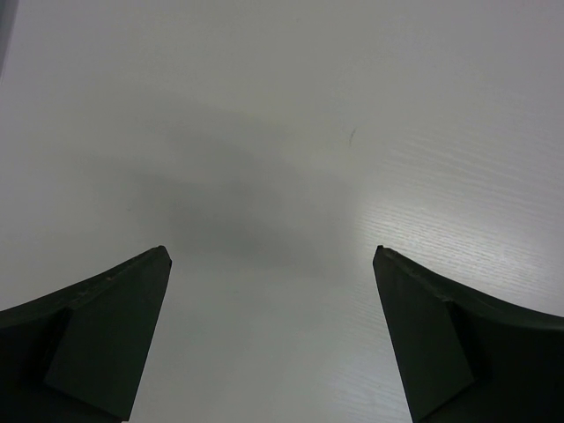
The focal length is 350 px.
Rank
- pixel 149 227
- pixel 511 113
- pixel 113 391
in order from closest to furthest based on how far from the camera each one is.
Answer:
pixel 113 391 < pixel 511 113 < pixel 149 227

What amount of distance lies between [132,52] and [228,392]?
0.324 meters

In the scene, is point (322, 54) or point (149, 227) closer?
point (322, 54)

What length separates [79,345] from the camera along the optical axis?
8.5 centimetres

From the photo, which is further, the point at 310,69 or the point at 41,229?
the point at 41,229

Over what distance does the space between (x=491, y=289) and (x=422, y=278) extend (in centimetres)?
22.7

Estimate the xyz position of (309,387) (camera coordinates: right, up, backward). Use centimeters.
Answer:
(2.2, -15.6, -30.4)

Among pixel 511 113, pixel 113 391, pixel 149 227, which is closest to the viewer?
pixel 113 391

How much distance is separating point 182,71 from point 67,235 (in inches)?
7.47

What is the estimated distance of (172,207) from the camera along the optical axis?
0.314 m

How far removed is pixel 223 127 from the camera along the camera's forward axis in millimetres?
306

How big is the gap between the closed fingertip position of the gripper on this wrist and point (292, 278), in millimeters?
159

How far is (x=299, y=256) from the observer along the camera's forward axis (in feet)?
0.988

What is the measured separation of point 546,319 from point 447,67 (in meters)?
0.266

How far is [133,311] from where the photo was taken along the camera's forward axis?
0.115m

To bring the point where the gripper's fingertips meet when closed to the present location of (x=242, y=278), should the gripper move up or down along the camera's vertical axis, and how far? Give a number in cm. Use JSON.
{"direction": "down", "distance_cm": 4.0}

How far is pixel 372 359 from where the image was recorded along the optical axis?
29.7 centimetres

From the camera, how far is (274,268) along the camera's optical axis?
304 millimetres

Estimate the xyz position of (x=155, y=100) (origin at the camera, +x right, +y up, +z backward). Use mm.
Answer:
(-118, 101, -312)

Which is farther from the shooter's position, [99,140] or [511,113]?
[99,140]

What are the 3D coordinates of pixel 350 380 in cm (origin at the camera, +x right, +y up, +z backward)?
(5.7, -14.7, -30.0)

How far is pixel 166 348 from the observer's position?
31.9 centimetres

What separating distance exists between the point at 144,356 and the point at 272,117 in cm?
22.5

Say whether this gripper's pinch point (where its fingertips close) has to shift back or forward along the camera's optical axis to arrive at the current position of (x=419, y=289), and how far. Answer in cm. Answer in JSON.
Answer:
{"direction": "back", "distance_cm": 5.1}

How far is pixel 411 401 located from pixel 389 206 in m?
0.200

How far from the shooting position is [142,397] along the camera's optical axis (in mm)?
324

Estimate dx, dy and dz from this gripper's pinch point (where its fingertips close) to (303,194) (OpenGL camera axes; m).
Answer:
(0.022, 0.034, -0.150)
